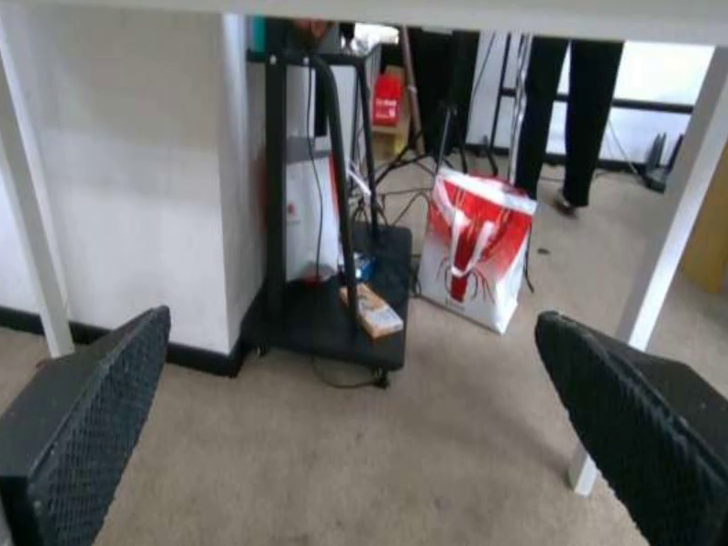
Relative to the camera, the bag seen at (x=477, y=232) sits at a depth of 1.25 meters.
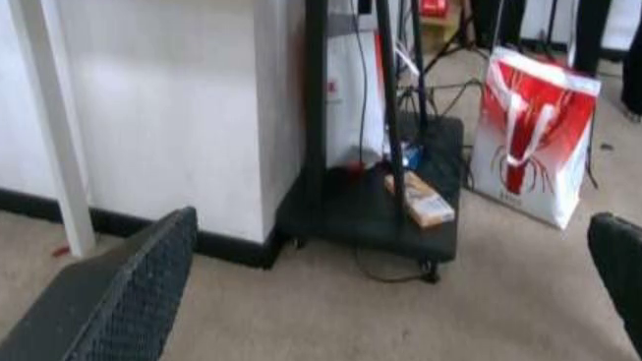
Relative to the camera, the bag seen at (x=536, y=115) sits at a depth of 1.22 meters.
